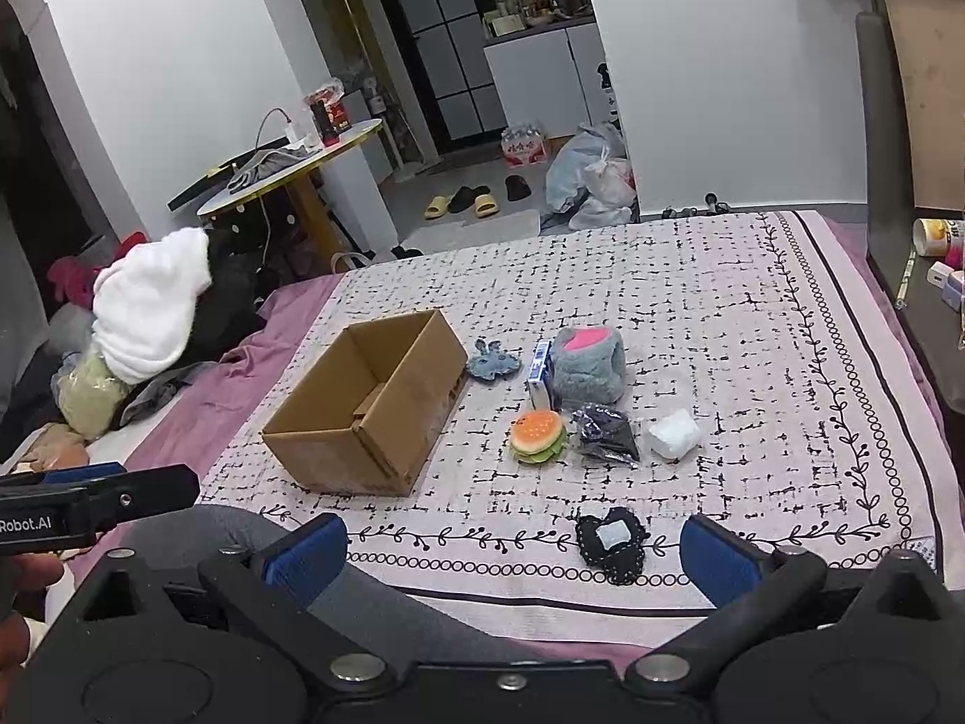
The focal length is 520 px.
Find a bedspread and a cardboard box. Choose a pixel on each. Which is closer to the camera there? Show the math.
Bedspread: at (746, 321), depth ≈ 57.3 cm
Cardboard box: at (374, 365), depth ≈ 67.0 cm
Depths: 57.3 < 67.0
Closer: bedspread
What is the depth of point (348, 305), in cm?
92.2
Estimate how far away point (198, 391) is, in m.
0.866
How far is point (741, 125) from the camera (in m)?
1.411
